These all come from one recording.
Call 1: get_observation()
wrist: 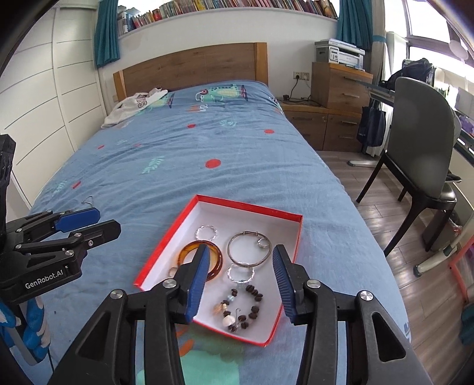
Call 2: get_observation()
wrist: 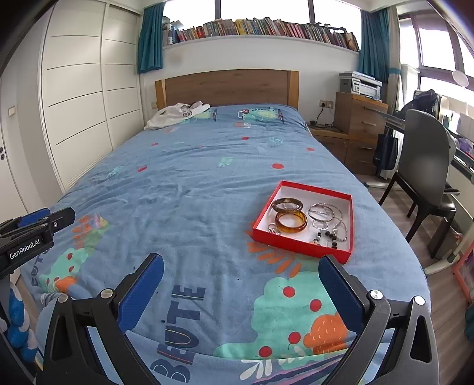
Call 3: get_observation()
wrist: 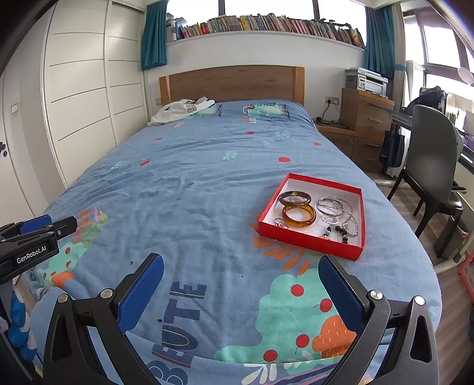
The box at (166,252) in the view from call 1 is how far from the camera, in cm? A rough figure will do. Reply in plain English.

Its depth is about 28 centimeters.

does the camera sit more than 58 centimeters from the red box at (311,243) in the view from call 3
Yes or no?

No.

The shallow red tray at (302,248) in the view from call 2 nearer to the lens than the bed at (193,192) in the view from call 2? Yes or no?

Yes.

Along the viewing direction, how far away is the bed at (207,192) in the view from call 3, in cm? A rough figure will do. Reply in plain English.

Close to 46 centimeters.

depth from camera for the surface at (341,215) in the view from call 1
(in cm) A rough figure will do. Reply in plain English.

I'd say 33 centimeters.

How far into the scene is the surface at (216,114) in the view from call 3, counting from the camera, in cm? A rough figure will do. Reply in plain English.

It's roughly 138 centimeters from the lens.

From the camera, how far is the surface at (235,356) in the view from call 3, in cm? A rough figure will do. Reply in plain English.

Approximately 18 centimeters.

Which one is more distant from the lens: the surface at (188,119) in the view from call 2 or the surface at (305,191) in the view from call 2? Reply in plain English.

The surface at (188,119) in the view from call 2.

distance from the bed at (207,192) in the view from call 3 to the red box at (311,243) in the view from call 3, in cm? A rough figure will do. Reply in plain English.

Around 28 centimeters, point to point.

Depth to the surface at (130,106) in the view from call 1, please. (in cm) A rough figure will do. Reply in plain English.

It's roughly 114 centimeters from the lens.

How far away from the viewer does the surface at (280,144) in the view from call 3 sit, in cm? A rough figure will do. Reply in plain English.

77 centimeters, roughly.

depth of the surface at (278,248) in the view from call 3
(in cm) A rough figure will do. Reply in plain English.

Close to 32 centimeters.

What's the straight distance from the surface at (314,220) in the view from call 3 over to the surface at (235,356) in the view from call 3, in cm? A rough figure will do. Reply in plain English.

Around 30 centimeters.

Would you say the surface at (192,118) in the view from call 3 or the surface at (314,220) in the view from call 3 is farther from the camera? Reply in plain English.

It would be the surface at (192,118) in the view from call 3.

